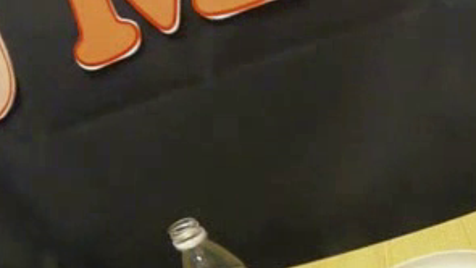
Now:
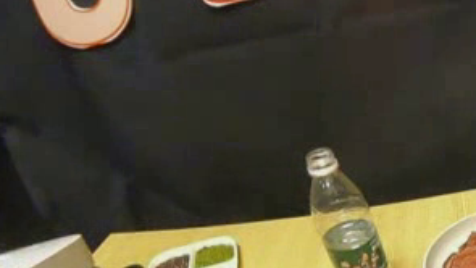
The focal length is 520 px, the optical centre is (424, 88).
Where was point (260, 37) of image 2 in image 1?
[145, 97]
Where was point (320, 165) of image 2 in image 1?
[186, 237]
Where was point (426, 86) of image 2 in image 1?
[326, 128]
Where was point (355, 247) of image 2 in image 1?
out of view
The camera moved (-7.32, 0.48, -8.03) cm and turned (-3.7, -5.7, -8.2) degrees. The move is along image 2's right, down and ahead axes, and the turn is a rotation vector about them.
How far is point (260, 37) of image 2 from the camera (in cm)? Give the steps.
Same point in image 1: (145, 97)
Lens distortion: too large to triangulate
Estimated depth ≈ 79.1 cm
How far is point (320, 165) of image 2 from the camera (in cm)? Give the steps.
Same point in image 1: (186, 237)
Lens distortion: too large to triangulate
Estimated depth ≈ 50.0 cm
